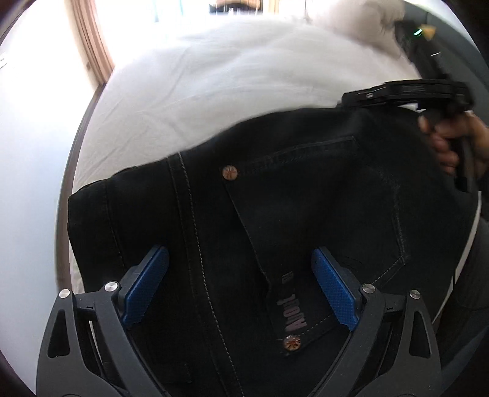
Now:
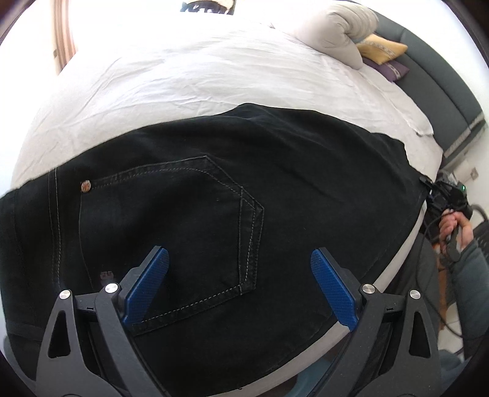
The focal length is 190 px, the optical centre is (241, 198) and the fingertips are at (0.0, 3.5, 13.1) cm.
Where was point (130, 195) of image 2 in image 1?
[299, 181]
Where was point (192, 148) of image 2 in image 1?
[339, 130]
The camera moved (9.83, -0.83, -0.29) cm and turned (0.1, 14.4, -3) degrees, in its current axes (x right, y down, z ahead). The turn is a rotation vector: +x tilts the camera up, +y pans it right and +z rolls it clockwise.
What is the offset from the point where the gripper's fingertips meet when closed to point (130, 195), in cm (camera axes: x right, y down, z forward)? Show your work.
In image 1: (299, 181)
Lens distortion: too large to triangulate
Estimated depth: about 13.2 cm
Right of the camera: about -8.8 cm
Down from the camera: about -0.2 cm
Offset = (right, down, depth) - fingertips = (-8.8, -0.2, 13.2) - (0.0, 3.5, 13.1) = (-8.8, -3.7, 0.1) cm
Between the fingers? no
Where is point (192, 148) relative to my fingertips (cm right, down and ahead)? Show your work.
In image 1: (339, 130)
Lens distortion: too large to triangulate
Estimated depth: about 16.5 cm
Right of the camera: about -4.4 cm
Down from the camera: about -4.6 cm
Offset = (right, down, depth) - fingertips = (-4.4, -4.6, 16.5) - (0.0, 3.5, 13.1) = (-4.4, -8.1, 3.4) cm
Between the fingers? no
